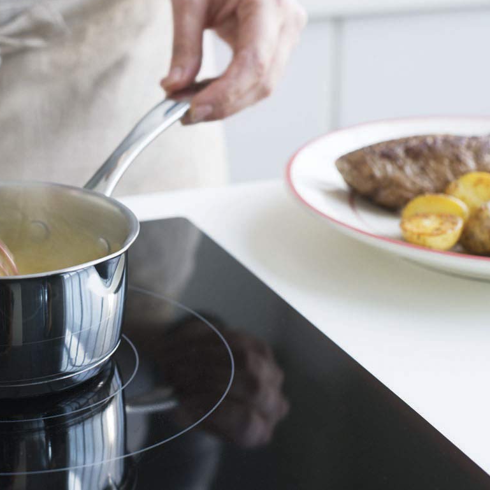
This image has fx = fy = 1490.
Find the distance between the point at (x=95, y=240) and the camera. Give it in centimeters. ~83.7 cm
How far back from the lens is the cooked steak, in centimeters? ~98.7 cm
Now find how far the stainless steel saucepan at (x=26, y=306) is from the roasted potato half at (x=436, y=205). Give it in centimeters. ~32.3 cm
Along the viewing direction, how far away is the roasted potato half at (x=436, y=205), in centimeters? ~94.1 cm
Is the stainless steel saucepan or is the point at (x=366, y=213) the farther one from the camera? The point at (x=366, y=213)
